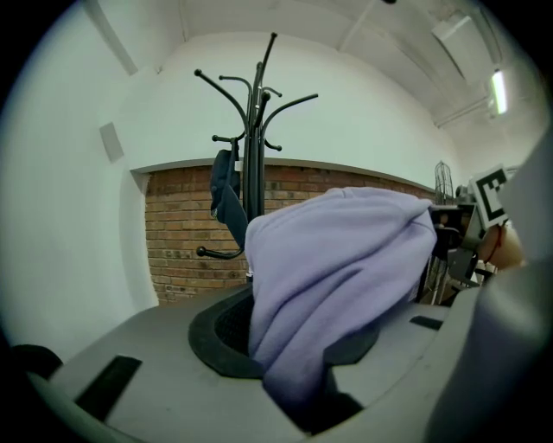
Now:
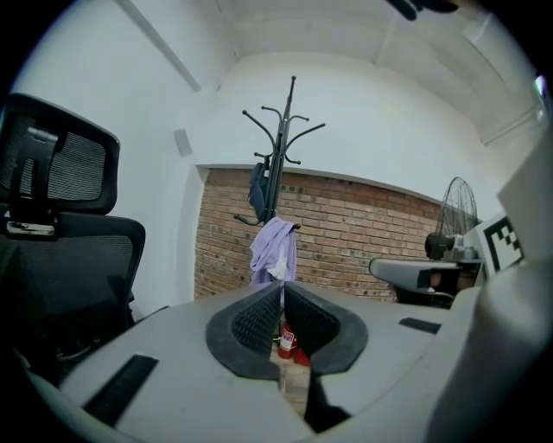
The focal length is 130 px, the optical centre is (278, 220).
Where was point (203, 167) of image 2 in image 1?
[140, 172]
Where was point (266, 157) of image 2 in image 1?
[233, 140]
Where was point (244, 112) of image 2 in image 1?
[197, 71]
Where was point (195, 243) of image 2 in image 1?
[151, 277]
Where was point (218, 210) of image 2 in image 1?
[169, 229]
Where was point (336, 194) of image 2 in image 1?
[315, 185]
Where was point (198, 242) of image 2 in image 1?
[154, 276]
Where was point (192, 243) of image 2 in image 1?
[146, 279]
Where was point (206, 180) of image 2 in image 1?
[147, 189]
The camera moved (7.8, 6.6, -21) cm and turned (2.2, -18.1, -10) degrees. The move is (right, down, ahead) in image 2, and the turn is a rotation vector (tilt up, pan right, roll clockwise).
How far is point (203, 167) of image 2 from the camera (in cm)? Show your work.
Match in image 1: (140, 172)
Lens distortion: too large to triangulate
Depth by eye ≈ 99.5 cm
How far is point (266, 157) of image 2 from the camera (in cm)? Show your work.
Match in image 1: (233, 140)
Lens distortion: too large to triangulate
Depth by eye ≈ 56.5 cm
